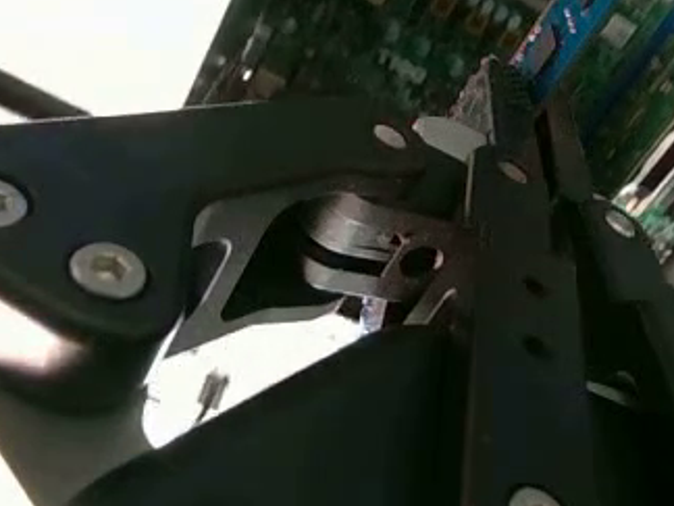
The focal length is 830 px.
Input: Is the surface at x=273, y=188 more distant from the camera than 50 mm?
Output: yes
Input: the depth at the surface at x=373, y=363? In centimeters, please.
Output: It's roughly 8.6 cm from the lens.
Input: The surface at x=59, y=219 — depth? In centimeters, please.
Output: 8.2 cm from the camera.
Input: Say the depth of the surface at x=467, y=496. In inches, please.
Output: 2.6 in, roughly.
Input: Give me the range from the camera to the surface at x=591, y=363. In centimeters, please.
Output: 10.5 cm.
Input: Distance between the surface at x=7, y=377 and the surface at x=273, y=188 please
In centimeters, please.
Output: roughly 3.5 cm
